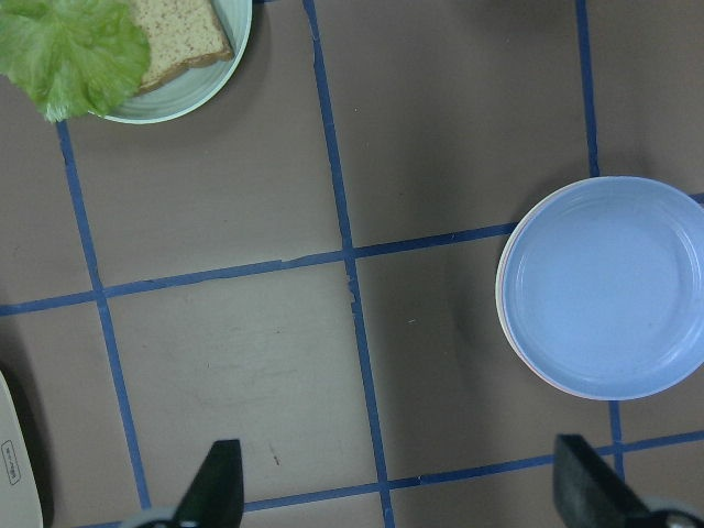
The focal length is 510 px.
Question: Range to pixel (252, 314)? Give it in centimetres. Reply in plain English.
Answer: Seen from the camera, pixel (252, 314) lies at a depth of 49.4 centimetres.

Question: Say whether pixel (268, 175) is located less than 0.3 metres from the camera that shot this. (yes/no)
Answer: no

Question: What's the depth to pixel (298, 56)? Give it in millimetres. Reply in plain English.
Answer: Pixel (298, 56) has a depth from the camera of 465 millimetres.

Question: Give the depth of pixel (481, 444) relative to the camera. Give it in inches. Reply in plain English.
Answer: The distance between the lens and pixel (481, 444) is 20.4 inches.

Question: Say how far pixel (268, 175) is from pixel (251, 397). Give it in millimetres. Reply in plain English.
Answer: The estimated distance from pixel (251, 397) to pixel (268, 175) is 219 millimetres.

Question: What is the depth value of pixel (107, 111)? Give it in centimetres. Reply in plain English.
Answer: In this image, the depth of pixel (107, 111) is roughly 44.1 centimetres.

